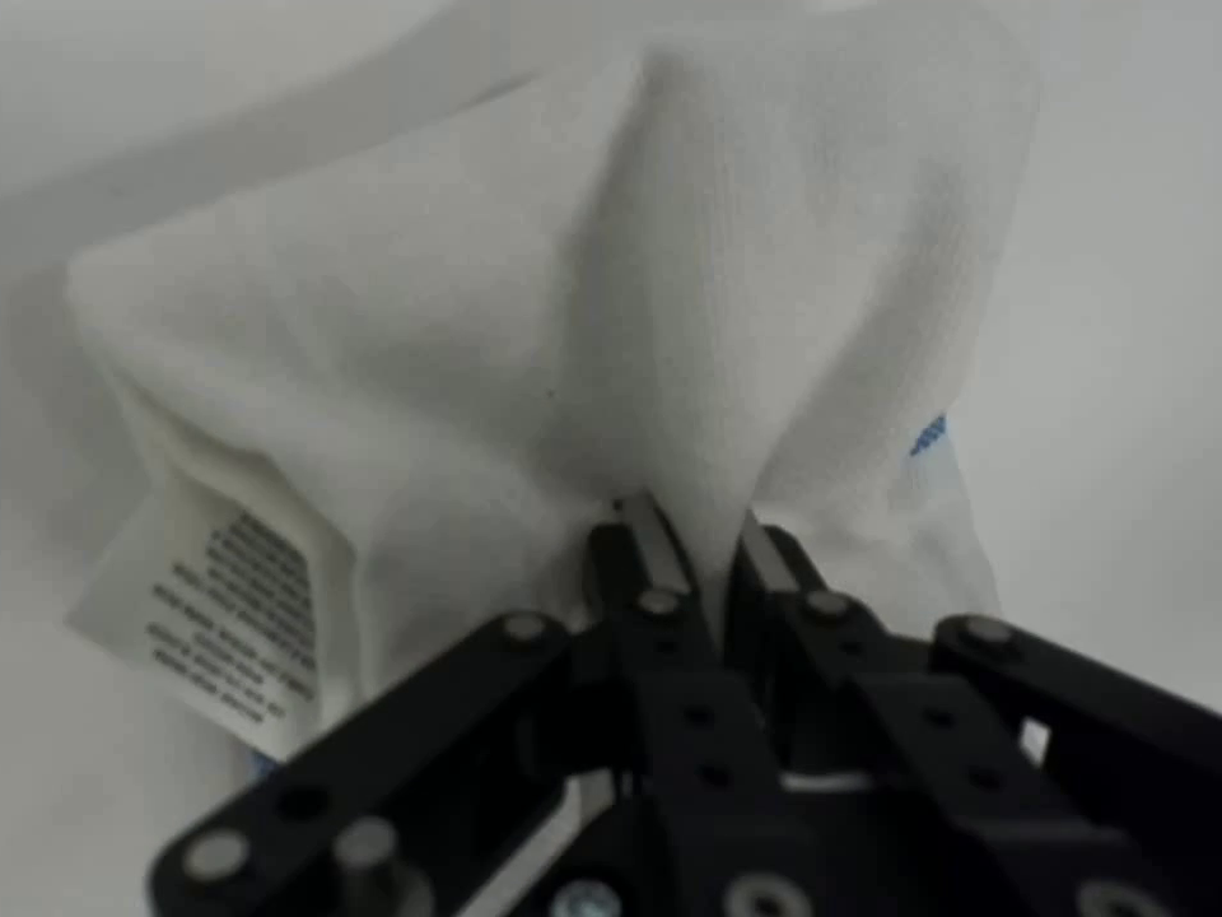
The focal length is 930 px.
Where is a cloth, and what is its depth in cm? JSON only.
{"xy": [626, 288], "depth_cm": 15.5}
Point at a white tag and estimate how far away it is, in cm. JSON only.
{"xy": [196, 603], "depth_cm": 16.1}
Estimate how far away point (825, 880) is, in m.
0.074
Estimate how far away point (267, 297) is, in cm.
15.0
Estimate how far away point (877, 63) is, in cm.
15.1
